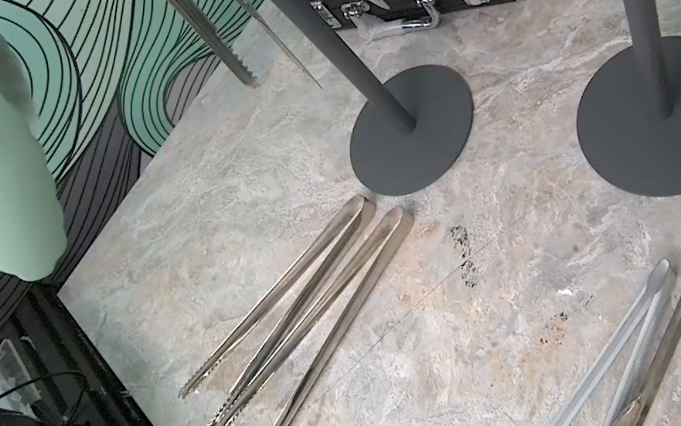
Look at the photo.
Query: In this picture, how far from the camera is the spot at pixel (239, 383), in cm? Reply in plain English.
Result: Depth: 51.8 cm.
Query: How much distance separates the camera from the spot at pixel (136, 1), in cm? Reply in plain English.
Result: Somewhere near 75.3 cm.
Query: Which object lies further away from the lens, the spot at pixel (188, 365) or the spot at pixel (401, 221)? Reply in plain English.
Result: The spot at pixel (188, 365).
Query: Which object has the greater depth, the spot at pixel (366, 151) or the spot at pixel (52, 237)? Reply in plain English.
Result: The spot at pixel (366, 151) is farther.
Query: How far is the spot at pixel (42, 44) to the spot at pixel (366, 151), in cm? Reply in plain English.
Result: My estimate is 41.8 cm.
Query: Based on this photo, what's the distance between the spot at pixel (136, 1) and the spot at pixel (188, 365), in cm? Reply in plain English.
Result: Around 44.4 cm, point to point.
Query: How far apart, point to point, are the spot at pixel (401, 221) and the spot at pixel (239, 383), in cm? Reply in plain English.
Result: ~19.6 cm
